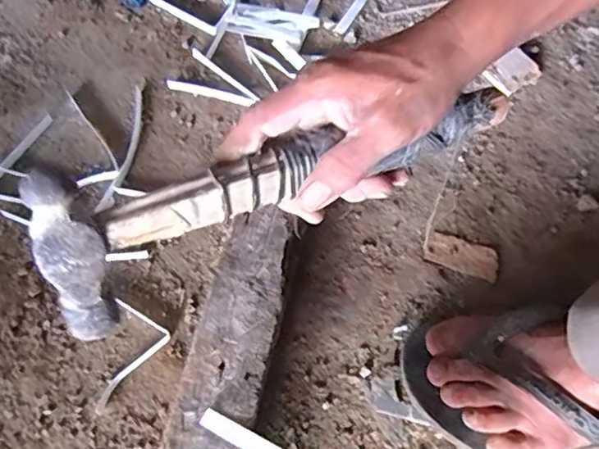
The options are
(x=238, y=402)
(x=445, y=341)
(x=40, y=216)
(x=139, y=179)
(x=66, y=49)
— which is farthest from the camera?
(x=66, y=49)

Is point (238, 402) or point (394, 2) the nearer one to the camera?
point (238, 402)

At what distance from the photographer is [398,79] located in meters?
0.32

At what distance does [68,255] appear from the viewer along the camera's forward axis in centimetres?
29.3

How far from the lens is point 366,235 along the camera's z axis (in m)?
0.55

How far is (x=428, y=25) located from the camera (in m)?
0.34

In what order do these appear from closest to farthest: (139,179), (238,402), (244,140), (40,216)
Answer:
(40,216)
(244,140)
(238,402)
(139,179)

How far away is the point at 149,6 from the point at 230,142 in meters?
0.43

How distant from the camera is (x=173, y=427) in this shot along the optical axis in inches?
16.73

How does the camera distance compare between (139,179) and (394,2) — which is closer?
(139,179)

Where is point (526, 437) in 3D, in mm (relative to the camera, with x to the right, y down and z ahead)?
(168, 158, 436)

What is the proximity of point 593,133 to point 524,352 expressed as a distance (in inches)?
11.03

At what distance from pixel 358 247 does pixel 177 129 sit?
22.8 cm

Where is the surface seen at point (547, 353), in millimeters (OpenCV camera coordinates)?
(183, 96, 435)

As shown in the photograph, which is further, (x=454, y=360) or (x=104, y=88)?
(x=104, y=88)

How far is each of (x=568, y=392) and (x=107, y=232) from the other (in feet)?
1.12

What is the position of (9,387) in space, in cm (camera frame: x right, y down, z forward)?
(-24.1, 13.5, 49.0)

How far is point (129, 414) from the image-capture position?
0.48m

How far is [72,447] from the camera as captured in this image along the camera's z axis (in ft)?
1.54

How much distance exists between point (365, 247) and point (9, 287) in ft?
1.06

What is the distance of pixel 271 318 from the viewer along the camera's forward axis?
46.2cm

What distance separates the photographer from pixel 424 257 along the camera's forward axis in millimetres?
536

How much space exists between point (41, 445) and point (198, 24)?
461 mm
